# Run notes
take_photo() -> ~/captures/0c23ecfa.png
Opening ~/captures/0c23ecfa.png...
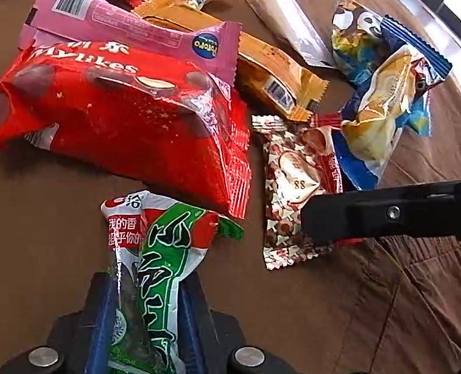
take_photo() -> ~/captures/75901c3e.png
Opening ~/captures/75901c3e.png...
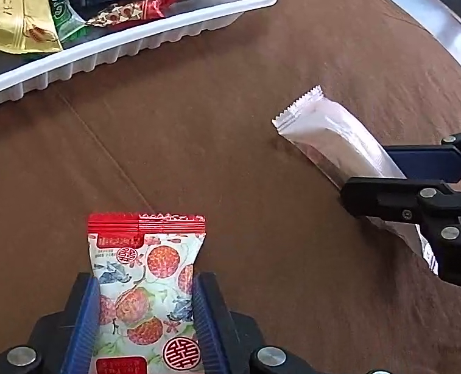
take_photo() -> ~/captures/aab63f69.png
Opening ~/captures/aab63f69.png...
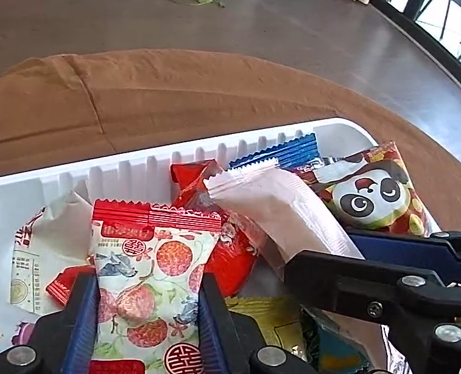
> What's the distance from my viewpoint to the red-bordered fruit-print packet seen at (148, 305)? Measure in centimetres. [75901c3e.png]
11.1
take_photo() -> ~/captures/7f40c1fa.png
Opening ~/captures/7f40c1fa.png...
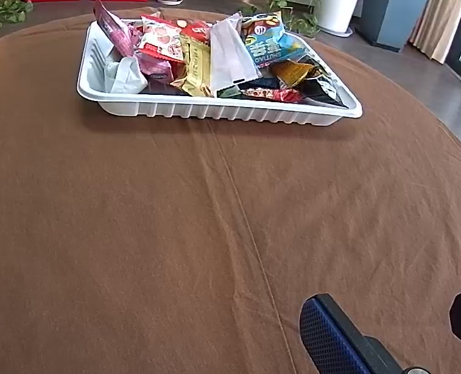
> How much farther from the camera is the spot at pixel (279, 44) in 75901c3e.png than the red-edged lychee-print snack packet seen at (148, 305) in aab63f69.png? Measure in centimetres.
13.4
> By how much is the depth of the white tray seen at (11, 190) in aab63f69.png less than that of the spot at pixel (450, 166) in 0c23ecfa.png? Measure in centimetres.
11.6
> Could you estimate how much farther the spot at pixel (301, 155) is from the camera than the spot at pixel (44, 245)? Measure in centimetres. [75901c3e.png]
5.5
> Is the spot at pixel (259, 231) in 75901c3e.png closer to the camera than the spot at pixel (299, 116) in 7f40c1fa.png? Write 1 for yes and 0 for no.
1
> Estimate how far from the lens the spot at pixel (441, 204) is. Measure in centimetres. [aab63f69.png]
29.7
